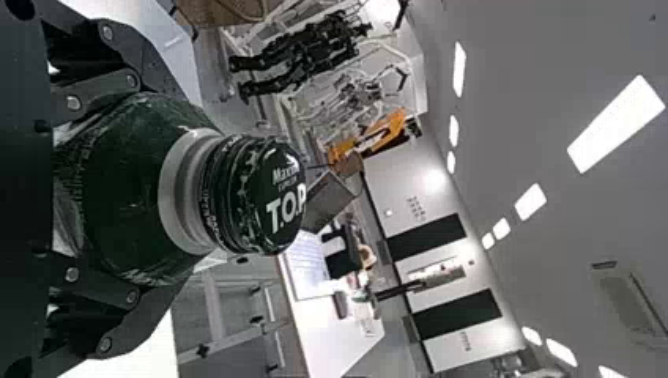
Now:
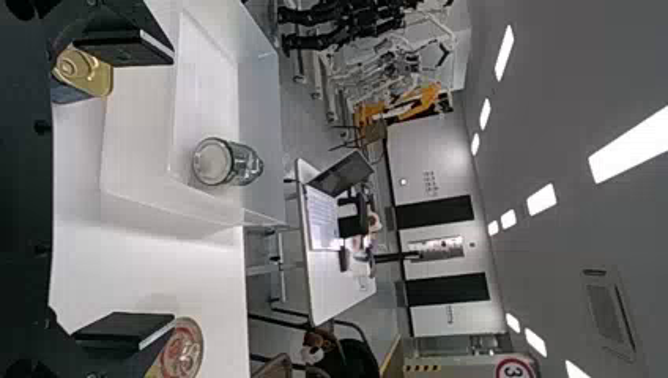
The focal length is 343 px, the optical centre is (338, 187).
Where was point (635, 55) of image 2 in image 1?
[585, 43]
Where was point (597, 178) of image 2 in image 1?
[582, 168]
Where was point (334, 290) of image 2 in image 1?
[335, 344]
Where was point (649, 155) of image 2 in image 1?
[628, 133]
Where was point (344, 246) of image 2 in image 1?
[337, 288]
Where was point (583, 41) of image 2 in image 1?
[532, 41]
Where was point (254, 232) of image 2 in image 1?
[236, 294]
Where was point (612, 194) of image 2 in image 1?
[601, 180]
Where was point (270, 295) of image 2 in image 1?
[266, 362]
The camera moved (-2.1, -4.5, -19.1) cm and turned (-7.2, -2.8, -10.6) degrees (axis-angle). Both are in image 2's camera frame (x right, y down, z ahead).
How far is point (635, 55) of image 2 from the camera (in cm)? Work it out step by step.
Same point in image 1: (585, 43)
Lens distortion: small
Corrected for the turn = (585, 43) rotated by (7.2, 2.8, 10.6) degrees = (656, 38)
Disparity in x = 656 - 635 = 21 px
Pixels from centre = 656 - 338 = 318 px
Depth = (focal length * move right - pixels from centre * move ahead) / disparity = (343 * (-2.1) - 318 * (-19.1)) / 21 = (-720.3 - (-6073.8)) / 21 = 5353.5 / 21 = 254.9 cm
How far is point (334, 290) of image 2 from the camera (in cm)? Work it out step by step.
Same point in image 1: (335, 344)
Lens distortion: small
Corrected for the turn = (335, 344) rotated by (7.2, 2.8, 10.6) degrees = (328, 293)
Disparity in x = 328 - 334 = -6 px, too small to triangulate
Depth by eye ≈ 137.6 cm
